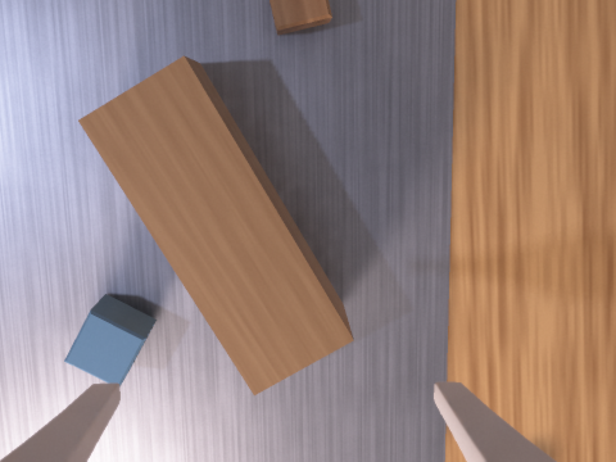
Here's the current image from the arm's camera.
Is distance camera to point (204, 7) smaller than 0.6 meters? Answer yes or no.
Yes
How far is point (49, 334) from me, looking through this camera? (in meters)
0.306
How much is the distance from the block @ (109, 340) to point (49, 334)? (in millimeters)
45
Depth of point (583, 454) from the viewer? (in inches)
13.0
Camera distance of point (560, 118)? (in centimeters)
29.7
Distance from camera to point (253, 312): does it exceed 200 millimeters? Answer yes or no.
Yes
